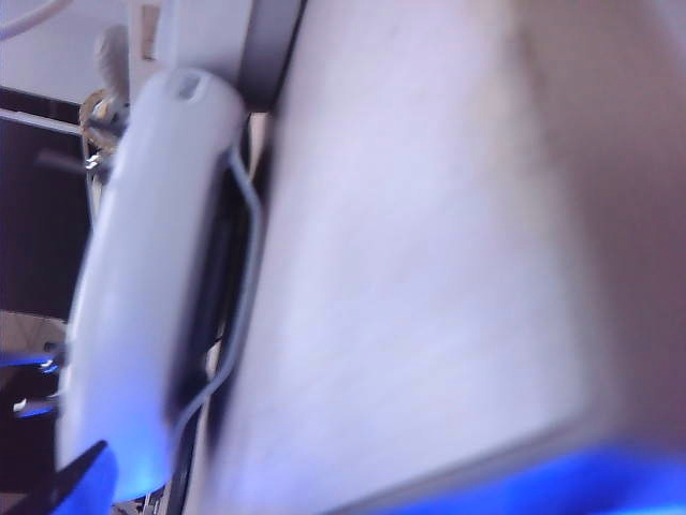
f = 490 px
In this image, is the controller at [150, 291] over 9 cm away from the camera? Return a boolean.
True
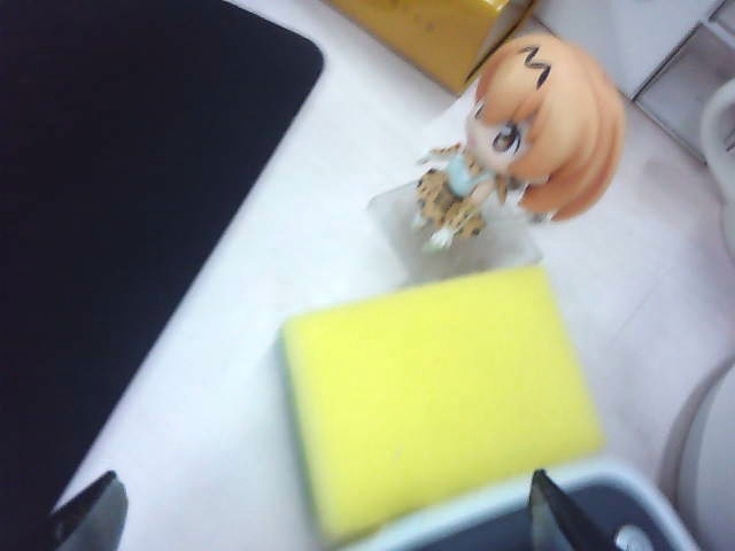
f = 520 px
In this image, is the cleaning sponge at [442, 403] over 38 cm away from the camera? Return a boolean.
False
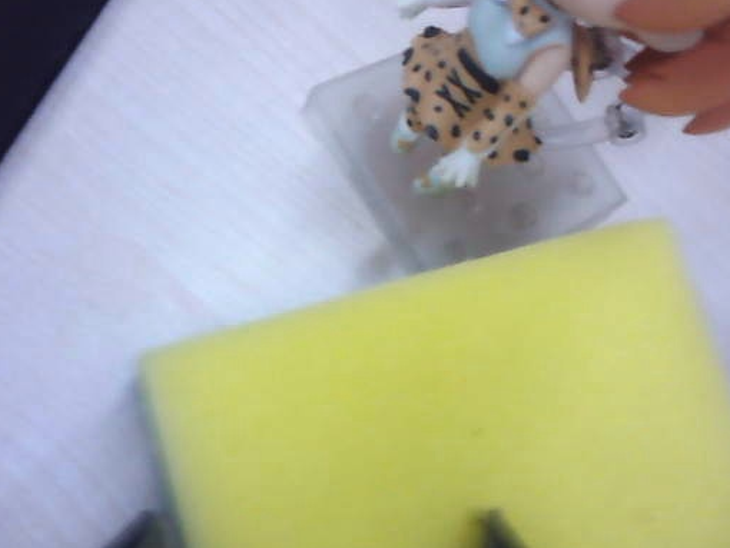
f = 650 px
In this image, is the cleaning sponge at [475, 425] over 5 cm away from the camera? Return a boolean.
True
